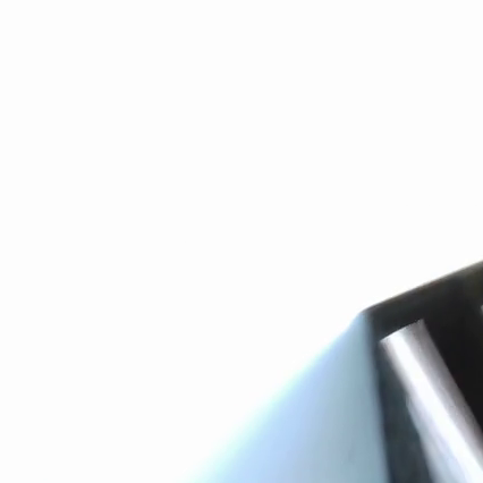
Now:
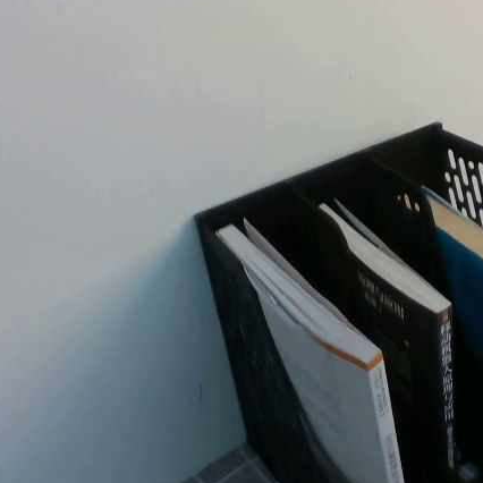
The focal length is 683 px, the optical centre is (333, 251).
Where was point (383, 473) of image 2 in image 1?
out of view
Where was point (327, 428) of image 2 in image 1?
out of view
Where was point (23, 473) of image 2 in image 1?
out of view
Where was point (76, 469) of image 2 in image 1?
out of view
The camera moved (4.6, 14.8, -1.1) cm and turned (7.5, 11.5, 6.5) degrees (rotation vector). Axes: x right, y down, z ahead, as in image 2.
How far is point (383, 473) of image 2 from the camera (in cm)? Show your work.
Same point in image 1: out of view, so can't triangulate
Depth by eye ≈ 45.5 cm
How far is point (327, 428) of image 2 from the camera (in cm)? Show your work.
Same point in image 1: out of view, so can't triangulate
Depth by eye ≈ 48.7 cm
